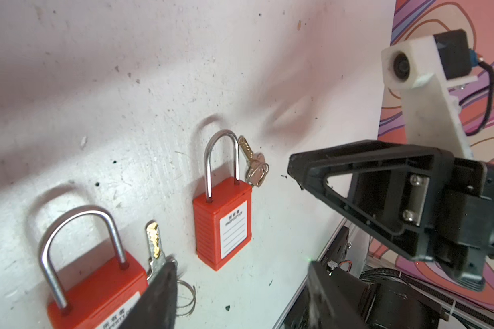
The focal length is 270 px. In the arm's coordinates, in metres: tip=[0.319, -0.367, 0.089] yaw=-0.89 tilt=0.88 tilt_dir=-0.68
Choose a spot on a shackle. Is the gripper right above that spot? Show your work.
Shackle: at (83, 211)
Going straight down, the gripper lands at: (127, 200)
Offset right in the picture ≈ -0.025 m
Offset up in the picture ≈ 0.012 m, ignoring height (the point only appears below the landing spot because of the viewpoint)
Picture right, in the arm's axes = (cos(yaw), sin(yaw)) = (cos(-0.89), sin(-0.89)) = (0.629, -0.777)
Picture up, in the arm's axes = (-sin(yaw), cos(yaw)) = (0.777, 0.629)
Move = offset right × picture right + offset up × picture up = -0.025 × (0.629, -0.777) + 0.012 × (0.777, 0.629) = (-0.006, 0.027) m
Target = tip + move = (0.319, -0.367) + (-0.006, 0.027) = (0.313, -0.340) m
Distance to move = √((-0.006)² + 0.027²) = 0.028 m
Lined up (within 0.02 m)? 0.028 ≥ 0.02, so no
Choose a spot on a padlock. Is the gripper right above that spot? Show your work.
Padlock: at (88, 311)
Going straight down, the gripper lands at: (127, 200)
Offset right in the picture ≈ -0.031 m
Offset up in the picture ≈ -0.030 m
Picture right, in the arm's axes = (cos(yaw), sin(yaw)) = (cos(-0.89), sin(-0.89)) = (0.629, -0.777)
Picture up, in the arm's axes = (-sin(yaw), cos(yaw)) = (0.777, 0.629)
Move = offset right × picture right + offset up × picture up = -0.031 × (0.629, -0.777) + (-0.030) × (0.777, 0.629) = (-0.043, 0.005) m
Target = tip + move = (0.319, -0.367) + (-0.043, 0.005) = (0.276, -0.362) m
Distance to move = √((-0.043)² + 0.005²) = 0.043 m
Lined up (within 0.02 m)? 0.043 ≥ 0.02, so no
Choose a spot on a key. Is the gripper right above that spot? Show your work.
Key: at (256, 162)
Going straight down, the gripper lands at: (127, 200)
Offset right in the picture ≈ 0.107 m
Offset up in the picture ≈ -0.016 m, ignoring height (the point only appears above the landing spot because of the viewpoint)
Picture right, in the arm's axes = (cos(yaw), sin(yaw)) = (cos(-0.89), sin(-0.89)) = (0.629, -0.777)
Picture up, in the arm's axes = (-sin(yaw), cos(yaw)) = (0.777, 0.629)
Move = offset right × picture right + offset up × picture up = 0.107 × (0.629, -0.777) + (-0.016) × (0.777, 0.629) = (0.055, -0.093) m
Target = tip + move = (0.319, -0.367) + (0.055, -0.093) = (0.374, -0.460) m
Distance to move = √(0.055² + (-0.093)²) = 0.108 m
Lined up (within 0.02 m)? 0.108 ≥ 0.02, so no
